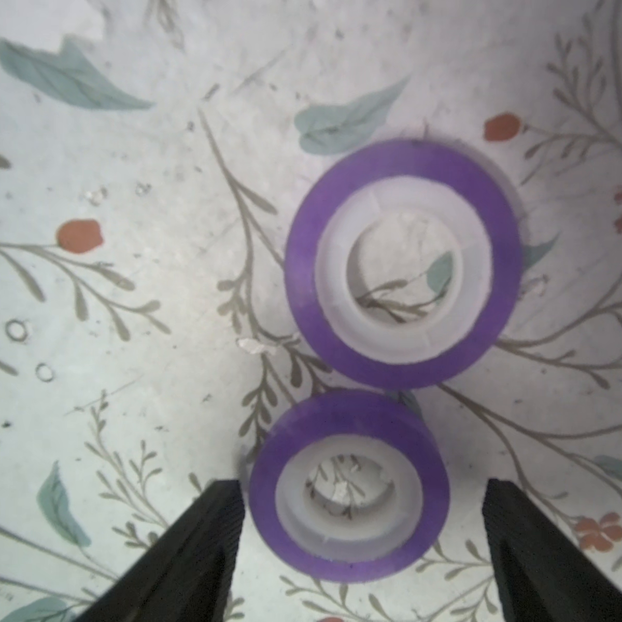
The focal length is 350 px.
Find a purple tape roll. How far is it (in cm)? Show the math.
Pixel: (333, 547)
Edge pixels: (255, 523), (438, 452)
Apparent size = √((438 - 255)² + (523 - 452)²) = 196 px
Real size ≈ 5.6 cm
Depth = focal length · real size / apparent size = 350 · 5.6 / 196 = 10.0 cm
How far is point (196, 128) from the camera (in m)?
0.078
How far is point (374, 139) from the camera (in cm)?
7.9
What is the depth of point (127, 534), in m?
0.107
